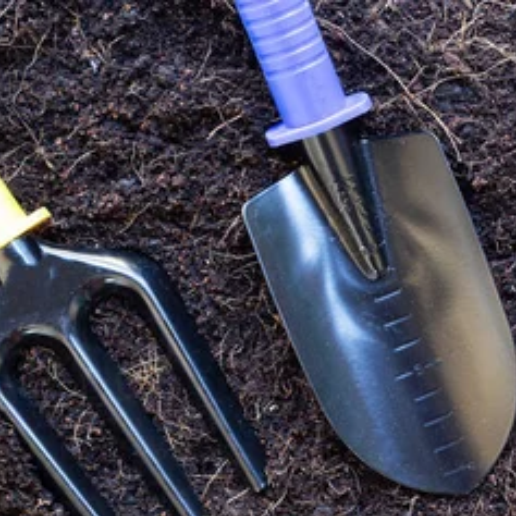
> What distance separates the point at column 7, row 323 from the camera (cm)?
roughly 64 cm
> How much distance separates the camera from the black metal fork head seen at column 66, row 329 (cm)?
roughly 64 cm
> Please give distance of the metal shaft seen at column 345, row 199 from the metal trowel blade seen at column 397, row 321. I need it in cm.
roughly 4 cm
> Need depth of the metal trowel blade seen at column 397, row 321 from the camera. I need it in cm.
roughly 66 cm
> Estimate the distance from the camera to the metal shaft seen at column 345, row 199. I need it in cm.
roughly 65 cm
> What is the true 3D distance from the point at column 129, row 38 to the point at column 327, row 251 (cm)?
roughly 10 cm
